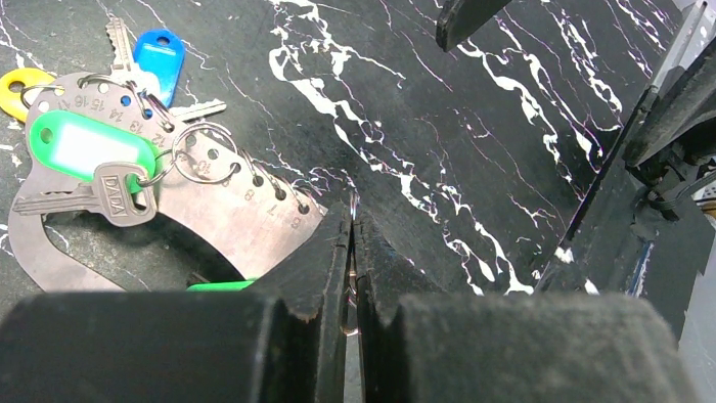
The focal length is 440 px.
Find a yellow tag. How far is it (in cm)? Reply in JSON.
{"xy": [27, 76], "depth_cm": 18.3}
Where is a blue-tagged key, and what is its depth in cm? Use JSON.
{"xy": [160, 49], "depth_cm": 21.0}
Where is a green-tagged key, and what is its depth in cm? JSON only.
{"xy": [75, 142], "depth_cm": 15.7}
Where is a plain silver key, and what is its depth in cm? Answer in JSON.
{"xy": [102, 197], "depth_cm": 15.8}
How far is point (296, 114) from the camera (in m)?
0.242
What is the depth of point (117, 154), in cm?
15.6
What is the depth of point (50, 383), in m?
0.029
